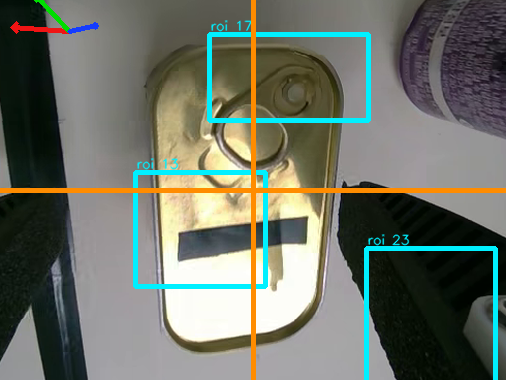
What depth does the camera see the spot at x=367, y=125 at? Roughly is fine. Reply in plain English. Seen from the camera, the spot at x=367, y=125 lies at a depth of 7 inches.
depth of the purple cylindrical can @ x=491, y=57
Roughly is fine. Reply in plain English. The distance from the camera to the purple cylindrical can @ x=491, y=57 is 5 inches.
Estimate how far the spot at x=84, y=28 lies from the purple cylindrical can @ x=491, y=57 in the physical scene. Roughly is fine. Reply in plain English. Going straight from the purple cylindrical can @ x=491, y=57 to the spot at x=84, y=28 covers 5 inches.
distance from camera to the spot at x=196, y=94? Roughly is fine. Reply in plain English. The spot at x=196, y=94 sits 4 inches from the camera.
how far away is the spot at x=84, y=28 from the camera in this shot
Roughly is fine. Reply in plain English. The camera is separated from the spot at x=84, y=28 by 5 inches.
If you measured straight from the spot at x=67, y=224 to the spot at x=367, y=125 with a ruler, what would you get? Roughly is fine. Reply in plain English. Straight-line distance, the spot at x=67, y=224 to the spot at x=367, y=125: 5 inches.
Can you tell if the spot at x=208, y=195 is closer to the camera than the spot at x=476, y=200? yep
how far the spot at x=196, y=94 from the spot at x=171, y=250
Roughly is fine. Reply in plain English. Taking depth into account, the spot at x=196, y=94 and the spot at x=171, y=250 are 2 inches apart.
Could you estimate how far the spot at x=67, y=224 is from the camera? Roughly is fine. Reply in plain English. Measured from the camera, the spot at x=67, y=224 is 6 inches away.
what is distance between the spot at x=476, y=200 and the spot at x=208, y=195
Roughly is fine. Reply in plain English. Going straight from the spot at x=476, y=200 to the spot at x=208, y=195 covers 6 inches.
